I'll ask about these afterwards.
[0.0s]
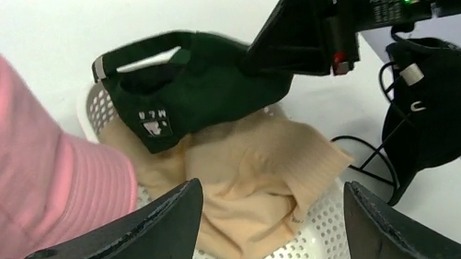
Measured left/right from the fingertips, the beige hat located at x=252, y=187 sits four centimetres left.
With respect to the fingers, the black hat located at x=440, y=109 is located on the right.
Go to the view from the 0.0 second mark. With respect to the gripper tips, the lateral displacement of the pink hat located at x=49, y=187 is fifteen centimetres left.
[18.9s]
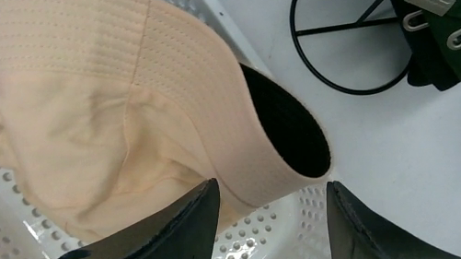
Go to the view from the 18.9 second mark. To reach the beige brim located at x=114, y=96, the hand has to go left.
